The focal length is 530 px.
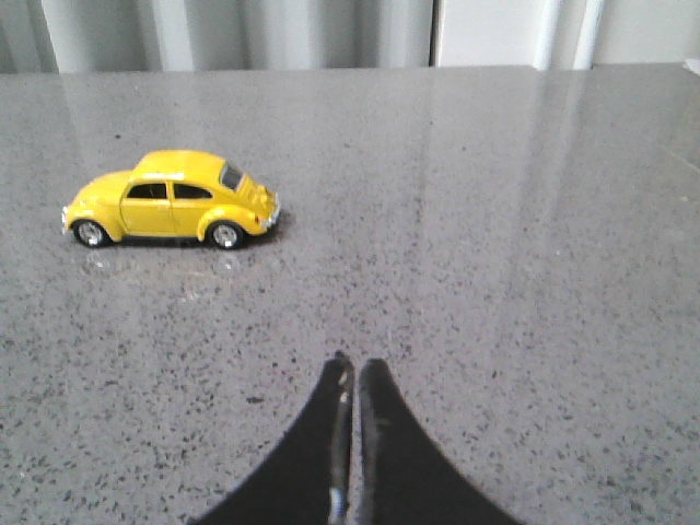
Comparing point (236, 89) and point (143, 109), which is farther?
point (236, 89)

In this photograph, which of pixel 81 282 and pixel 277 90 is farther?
pixel 277 90

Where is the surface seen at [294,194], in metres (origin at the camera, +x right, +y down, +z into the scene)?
(-0.038, -0.036, 0.341)

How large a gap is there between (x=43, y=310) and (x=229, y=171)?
110 mm

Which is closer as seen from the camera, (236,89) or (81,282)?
(81,282)

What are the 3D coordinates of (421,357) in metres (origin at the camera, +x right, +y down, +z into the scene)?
(0.027, 0.042, 0.214)

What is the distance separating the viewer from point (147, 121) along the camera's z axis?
1.500 ft

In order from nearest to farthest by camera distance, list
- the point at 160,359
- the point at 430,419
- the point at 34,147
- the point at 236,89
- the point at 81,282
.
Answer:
the point at 430,419 → the point at 160,359 → the point at 81,282 → the point at 34,147 → the point at 236,89

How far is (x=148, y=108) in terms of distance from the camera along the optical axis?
486 mm

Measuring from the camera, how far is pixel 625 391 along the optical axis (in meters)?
0.20

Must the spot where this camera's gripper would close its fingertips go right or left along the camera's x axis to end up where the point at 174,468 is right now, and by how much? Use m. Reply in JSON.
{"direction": "left", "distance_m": 0.057}

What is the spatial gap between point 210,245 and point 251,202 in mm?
32

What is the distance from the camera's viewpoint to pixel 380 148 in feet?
1.35

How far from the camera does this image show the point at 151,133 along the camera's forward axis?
1.423 feet

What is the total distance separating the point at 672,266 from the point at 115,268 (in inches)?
10.96

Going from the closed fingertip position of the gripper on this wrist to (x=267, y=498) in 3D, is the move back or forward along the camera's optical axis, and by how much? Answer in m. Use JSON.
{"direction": "back", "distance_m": 0.050}

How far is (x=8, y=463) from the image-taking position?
6.76 inches

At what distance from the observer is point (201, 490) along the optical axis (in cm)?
16.4

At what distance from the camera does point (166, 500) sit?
161 mm

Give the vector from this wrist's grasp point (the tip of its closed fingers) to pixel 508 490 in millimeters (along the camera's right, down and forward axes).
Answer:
(46, 41, 47)

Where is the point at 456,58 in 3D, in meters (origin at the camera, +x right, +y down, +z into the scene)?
(0.119, -0.224, 0.625)

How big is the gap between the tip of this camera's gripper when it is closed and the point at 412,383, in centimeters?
8.9

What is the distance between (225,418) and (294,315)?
6.0 cm

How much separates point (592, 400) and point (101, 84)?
21.38 inches

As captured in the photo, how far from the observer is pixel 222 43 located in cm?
61.5

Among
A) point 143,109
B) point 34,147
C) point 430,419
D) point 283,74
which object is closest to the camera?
point 430,419

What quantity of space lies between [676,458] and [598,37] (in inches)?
22.39
